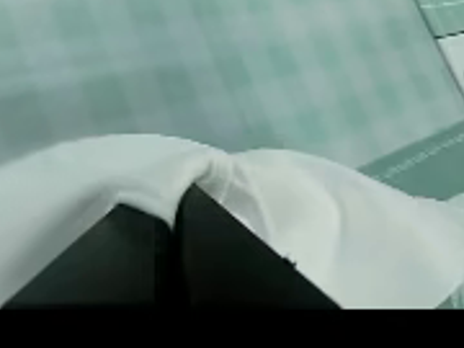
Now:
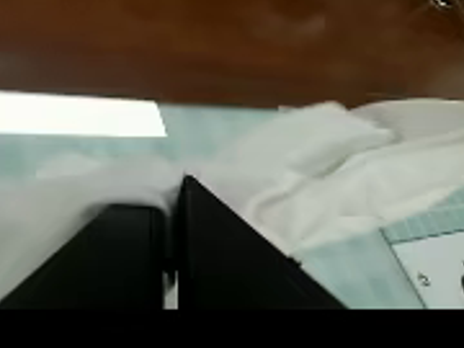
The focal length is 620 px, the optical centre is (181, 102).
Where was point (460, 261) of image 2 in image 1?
out of view
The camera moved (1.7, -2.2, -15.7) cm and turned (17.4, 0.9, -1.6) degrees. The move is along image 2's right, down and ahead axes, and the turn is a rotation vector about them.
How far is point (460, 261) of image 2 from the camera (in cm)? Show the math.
Same point in image 1: out of view, so can't triangulate
Depth by eye ≈ 110.5 cm
